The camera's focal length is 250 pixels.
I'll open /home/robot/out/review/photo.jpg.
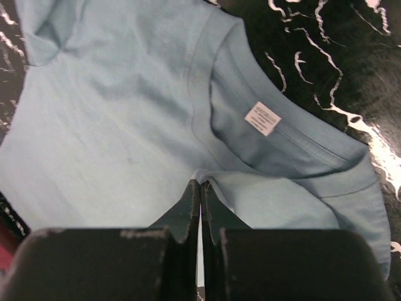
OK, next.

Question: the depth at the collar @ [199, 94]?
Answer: 248 mm.

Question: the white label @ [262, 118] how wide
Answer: 26 mm.

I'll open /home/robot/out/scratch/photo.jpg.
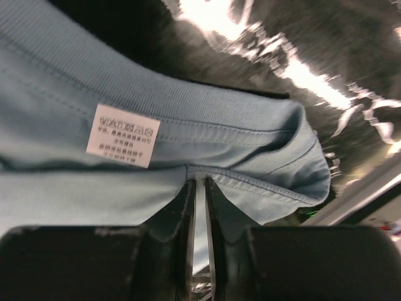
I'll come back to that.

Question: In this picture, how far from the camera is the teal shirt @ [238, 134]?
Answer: 128 mm.

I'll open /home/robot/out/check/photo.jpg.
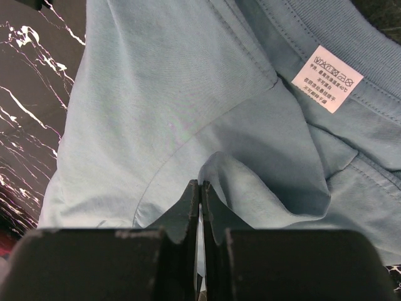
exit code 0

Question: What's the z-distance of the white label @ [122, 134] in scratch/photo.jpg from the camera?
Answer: 108 mm.

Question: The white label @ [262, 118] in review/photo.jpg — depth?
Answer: 216 mm.

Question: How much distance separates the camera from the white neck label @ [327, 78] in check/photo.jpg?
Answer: 111 mm.

